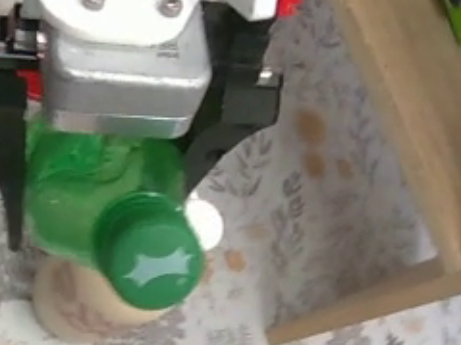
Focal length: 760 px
To fix the centring error on the green cap seen at (147,249), should the camera be rotated left or right? left
If the photo is flipped horizontally, on which side of the green bottle seen at (74,176) would the green cap seen at (147,249) appear: left or right? left
If you spun the picture half a turn, which of the green cap seen at (147,249) or the green bottle seen at (74,176) would sit higher in the frame? the green cap
In top-left-origin pixel coordinates, is the y of the green cap seen at (147,249) minus the y of the green bottle seen at (74,176) positive or negative? positive
